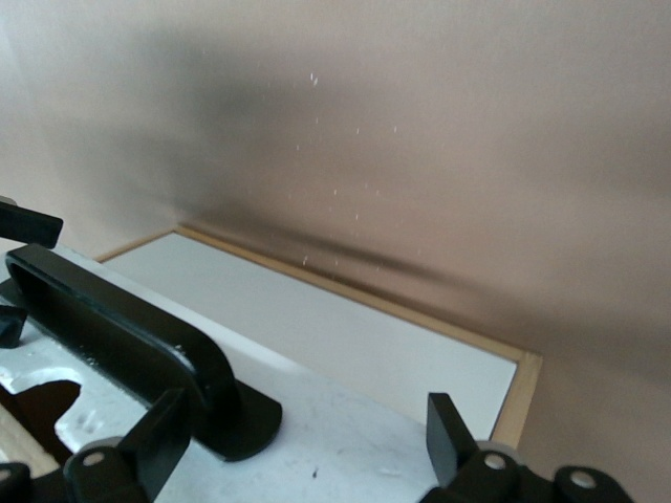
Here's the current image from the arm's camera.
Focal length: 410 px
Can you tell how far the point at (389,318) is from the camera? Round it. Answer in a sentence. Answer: The z-distance from the camera to the point at (389,318) is 27 cm.
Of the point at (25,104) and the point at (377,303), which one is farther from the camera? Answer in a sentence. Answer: Between the point at (377,303) and the point at (25,104), the object deeper in the scene is the point at (25,104).
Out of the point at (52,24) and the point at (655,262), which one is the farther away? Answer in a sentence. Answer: In this photo, of the point at (52,24) and the point at (655,262), the more distant one is the point at (52,24).
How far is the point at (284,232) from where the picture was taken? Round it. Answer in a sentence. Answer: Measured from the camera, the point at (284,232) is 31 cm away.
